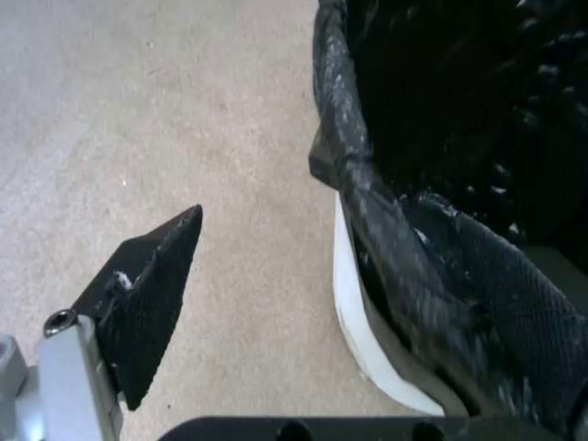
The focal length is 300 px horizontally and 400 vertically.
Operator: If I drew a straight line from the spot at pixel [208, 21] to the beige carpet at [154, 111], how long would it be?
Robot: 5.9 inches
Operator: Which is the more distant of the spot at pixel [278, 263] and the beige carpet at [154, 111]?
Robot: The beige carpet at [154, 111]
Operator: So how far is the spot at pixel [278, 263] from the spot at pixel [429, 89]?
Robot: 8.0 inches
Operator: Less than 10 inches between the lens and the spot at pixel [288, 34]?
Robot: Nope
